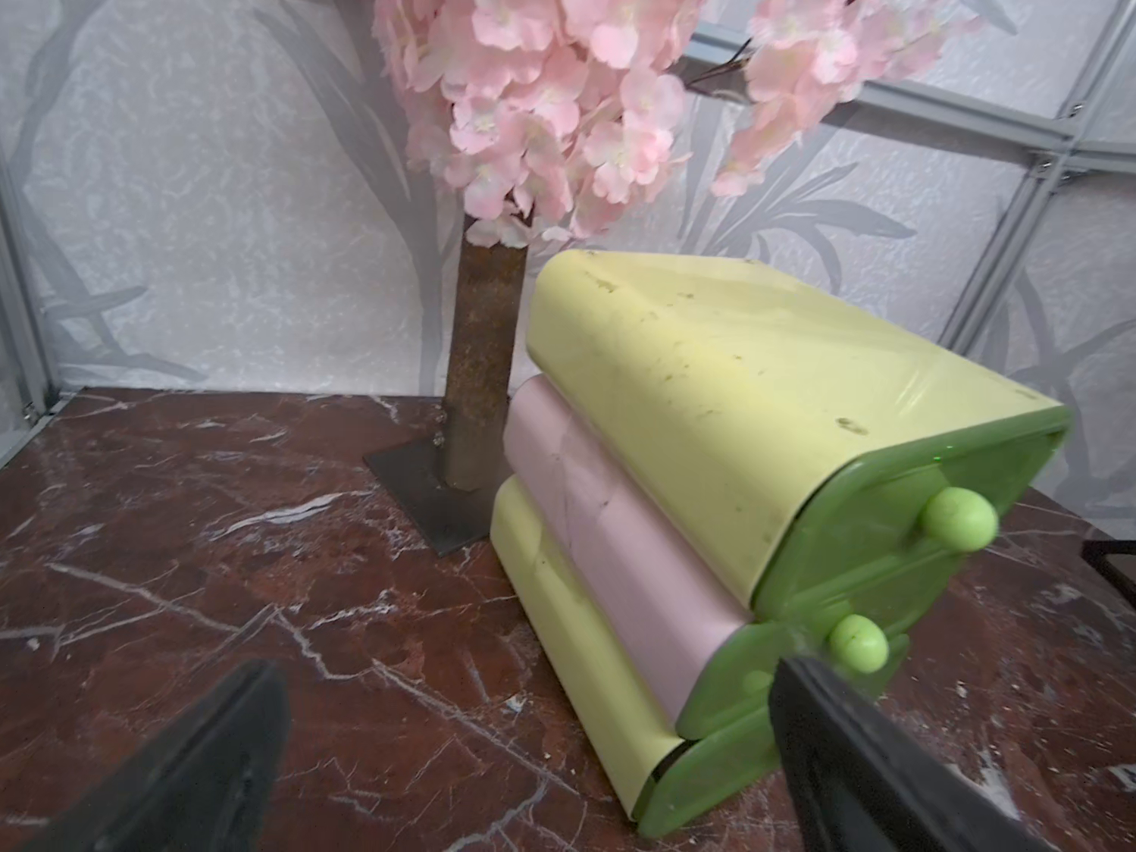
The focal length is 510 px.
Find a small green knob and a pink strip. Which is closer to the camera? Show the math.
Small green knob: pixel (957, 518), depth ≈ 19.7 cm
Pink strip: pixel (669, 610), depth ≈ 21.9 cm
Depths: 19.7 < 21.9
Closer to the camera: small green knob
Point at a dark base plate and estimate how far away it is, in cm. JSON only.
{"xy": [447, 512], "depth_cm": 43.6}
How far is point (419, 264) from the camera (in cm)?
57.4
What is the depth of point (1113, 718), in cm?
37.3
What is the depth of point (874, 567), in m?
0.214
